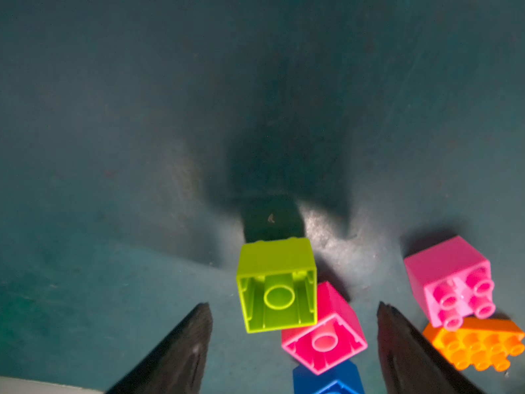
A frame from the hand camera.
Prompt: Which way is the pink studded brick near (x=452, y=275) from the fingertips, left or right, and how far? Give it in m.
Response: 0.072 m to the right

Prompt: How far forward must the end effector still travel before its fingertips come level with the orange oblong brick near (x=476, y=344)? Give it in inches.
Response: 0.8 in

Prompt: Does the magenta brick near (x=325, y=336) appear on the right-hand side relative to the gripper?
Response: yes

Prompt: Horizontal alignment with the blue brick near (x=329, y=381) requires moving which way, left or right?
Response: right

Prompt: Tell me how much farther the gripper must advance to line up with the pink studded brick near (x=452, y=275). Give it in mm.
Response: 13 mm

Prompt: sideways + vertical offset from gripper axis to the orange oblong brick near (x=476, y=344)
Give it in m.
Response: 0.112 m to the right, 0.052 m down

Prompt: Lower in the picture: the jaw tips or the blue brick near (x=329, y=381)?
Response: the blue brick near (x=329, y=381)

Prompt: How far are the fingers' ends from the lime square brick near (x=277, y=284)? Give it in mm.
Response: 19 mm

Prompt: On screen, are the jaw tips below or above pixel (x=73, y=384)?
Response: above

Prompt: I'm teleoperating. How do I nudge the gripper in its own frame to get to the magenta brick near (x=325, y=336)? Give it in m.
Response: 0.015 m to the right, 0.023 m down, 0.007 m forward

